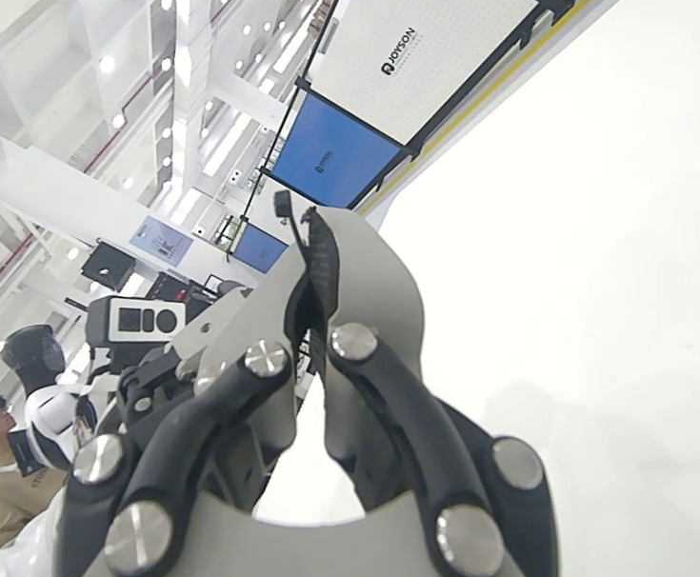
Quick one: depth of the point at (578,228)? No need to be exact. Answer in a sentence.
Seen from the camera, the point at (578,228) lies at a depth of 31 centimeters.

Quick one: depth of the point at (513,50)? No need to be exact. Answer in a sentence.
Seen from the camera, the point at (513,50) lies at a depth of 240 centimeters.

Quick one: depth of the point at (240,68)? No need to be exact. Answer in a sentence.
Seen from the camera, the point at (240,68) lies at a depth of 744 centimeters.

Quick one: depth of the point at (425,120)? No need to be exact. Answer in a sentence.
Seen from the camera, the point at (425,120) lies at a depth of 306 centimeters.

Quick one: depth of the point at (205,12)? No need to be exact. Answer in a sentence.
Seen from the camera, the point at (205,12) lies at a depth of 717 centimeters.

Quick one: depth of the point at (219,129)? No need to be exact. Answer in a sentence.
Seen from the camera, the point at (219,129) lies at a depth of 764 centimeters.

